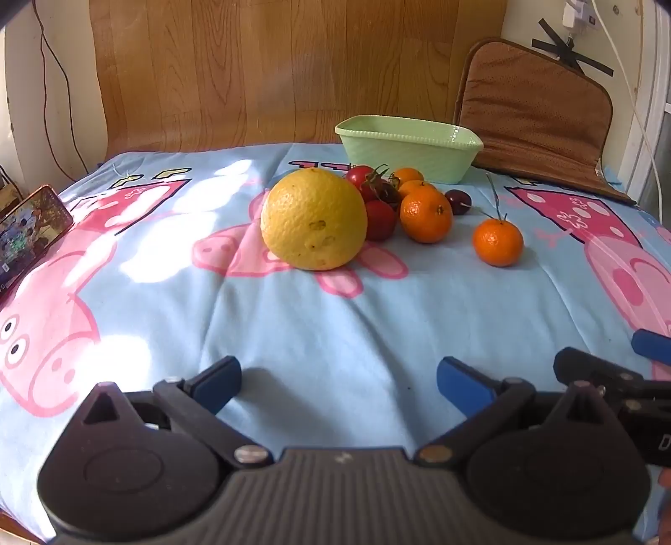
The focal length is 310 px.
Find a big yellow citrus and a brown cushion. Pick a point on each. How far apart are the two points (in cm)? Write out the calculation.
Big yellow citrus: pixel (313, 219), depth ≈ 16.6 cm
Brown cushion: pixel (537, 113), depth ≈ 43.3 cm
Difference in the image plane ≈ 47.7 cm
Depth difference = 43.3 − 16.6 = 26.7 cm
Total distance = √(difference in the image plane² + depth difference²) = √(47.7² + 26.7²) = 54.7 cm
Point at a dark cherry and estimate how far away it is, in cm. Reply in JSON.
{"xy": [458, 201], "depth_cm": 26.3}
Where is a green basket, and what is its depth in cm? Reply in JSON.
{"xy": [409, 146], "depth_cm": 30.4}
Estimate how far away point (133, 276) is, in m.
0.20
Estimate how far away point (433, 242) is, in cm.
22.7
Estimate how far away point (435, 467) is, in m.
0.06
